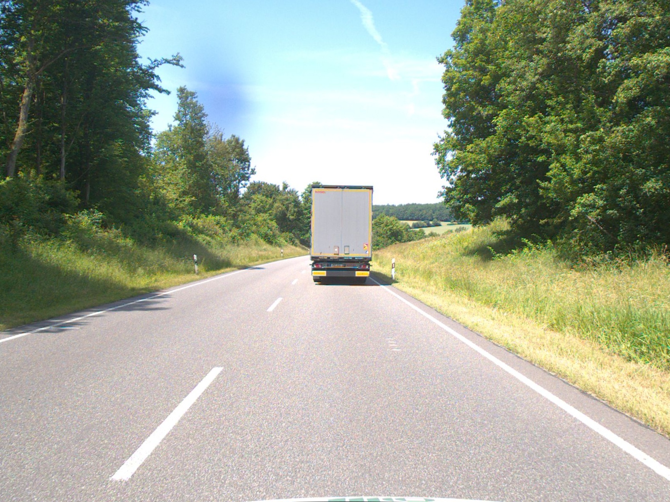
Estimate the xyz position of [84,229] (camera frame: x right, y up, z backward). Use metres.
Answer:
(-13.92, 1.14, -37.88)

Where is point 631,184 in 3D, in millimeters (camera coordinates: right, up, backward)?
(8477, 1804, -19183)

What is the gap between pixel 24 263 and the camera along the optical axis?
22.6 metres

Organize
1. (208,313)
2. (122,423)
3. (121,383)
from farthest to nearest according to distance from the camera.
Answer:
1. (208,313)
2. (121,383)
3. (122,423)

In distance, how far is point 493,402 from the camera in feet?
22.5

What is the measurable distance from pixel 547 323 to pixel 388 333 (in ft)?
12.9

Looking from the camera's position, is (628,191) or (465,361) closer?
(465,361)

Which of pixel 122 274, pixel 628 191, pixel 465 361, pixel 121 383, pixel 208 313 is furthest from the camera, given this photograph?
pixel 122 274

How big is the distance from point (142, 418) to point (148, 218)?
5555 cm

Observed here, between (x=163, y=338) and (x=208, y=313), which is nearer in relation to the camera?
(x=163, y=338)

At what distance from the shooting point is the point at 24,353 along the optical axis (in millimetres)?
9716

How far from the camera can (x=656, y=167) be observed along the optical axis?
66.9 feet

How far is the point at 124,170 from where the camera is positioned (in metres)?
52.8

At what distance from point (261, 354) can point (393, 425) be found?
424 cm

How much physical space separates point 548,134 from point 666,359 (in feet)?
46.4

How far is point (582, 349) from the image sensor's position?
10.8 meters

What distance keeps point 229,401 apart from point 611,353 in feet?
22.1

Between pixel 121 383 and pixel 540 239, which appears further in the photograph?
pixel 540 239

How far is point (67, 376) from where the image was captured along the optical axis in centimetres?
801

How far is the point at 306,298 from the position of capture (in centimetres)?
2063

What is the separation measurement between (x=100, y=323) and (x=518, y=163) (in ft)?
79.1

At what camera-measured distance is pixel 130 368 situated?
8.55m

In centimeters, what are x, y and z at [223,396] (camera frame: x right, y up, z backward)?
(-116, -144, -705)
